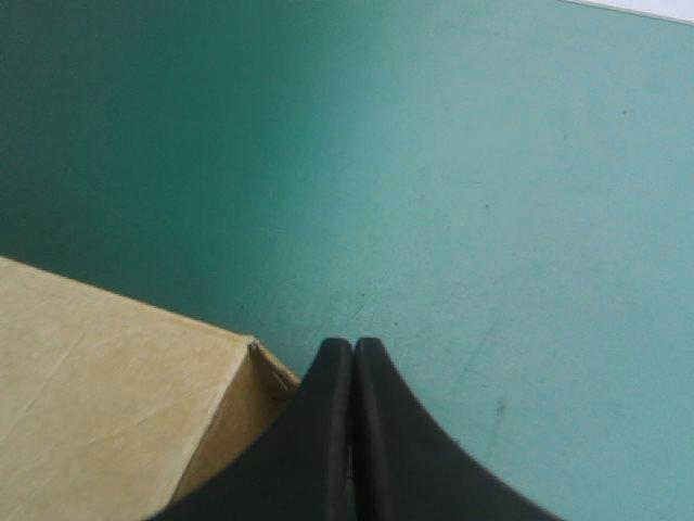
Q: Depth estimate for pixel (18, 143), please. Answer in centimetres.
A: It's about 46.0 cm away.
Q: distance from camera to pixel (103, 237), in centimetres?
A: Somewhere near 42.6 cm.
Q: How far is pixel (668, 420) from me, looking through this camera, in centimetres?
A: Looks like 35.4 cm.
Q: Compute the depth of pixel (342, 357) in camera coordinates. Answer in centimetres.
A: 10.6 cm.
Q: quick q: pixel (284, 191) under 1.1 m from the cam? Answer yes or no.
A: Yes
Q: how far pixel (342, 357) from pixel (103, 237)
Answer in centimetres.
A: About 37.3 cm apart.
